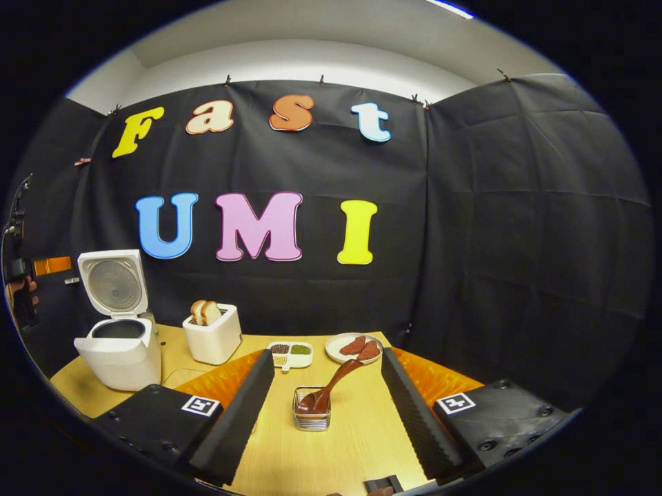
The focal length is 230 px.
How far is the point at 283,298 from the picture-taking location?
34.76 inches

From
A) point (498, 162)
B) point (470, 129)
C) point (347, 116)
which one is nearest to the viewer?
point (498, 162)

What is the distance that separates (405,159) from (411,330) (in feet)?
3.188

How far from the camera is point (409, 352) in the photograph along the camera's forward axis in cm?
98.7

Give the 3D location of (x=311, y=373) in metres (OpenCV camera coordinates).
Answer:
(-0.055, 0.409, 0.542)

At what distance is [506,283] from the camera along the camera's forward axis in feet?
1.872

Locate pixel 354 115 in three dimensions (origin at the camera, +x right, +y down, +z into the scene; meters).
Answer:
(0.116, -0.737, 0.896)

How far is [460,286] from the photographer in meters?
0.774

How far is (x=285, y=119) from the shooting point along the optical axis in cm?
84.0

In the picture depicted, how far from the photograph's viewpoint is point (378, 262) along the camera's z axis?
955mm

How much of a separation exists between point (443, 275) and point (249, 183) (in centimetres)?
92.9

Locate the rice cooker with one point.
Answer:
(119,345)

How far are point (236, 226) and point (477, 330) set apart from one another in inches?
41.59

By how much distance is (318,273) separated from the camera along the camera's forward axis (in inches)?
35.64

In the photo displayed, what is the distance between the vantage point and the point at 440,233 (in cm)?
91.1

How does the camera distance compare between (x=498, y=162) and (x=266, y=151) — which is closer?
(x=498, y=162)

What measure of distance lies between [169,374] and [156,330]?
31.8cm

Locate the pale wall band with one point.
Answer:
[298, 58]

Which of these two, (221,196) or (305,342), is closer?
(305,342)

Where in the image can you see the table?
[354, 441]
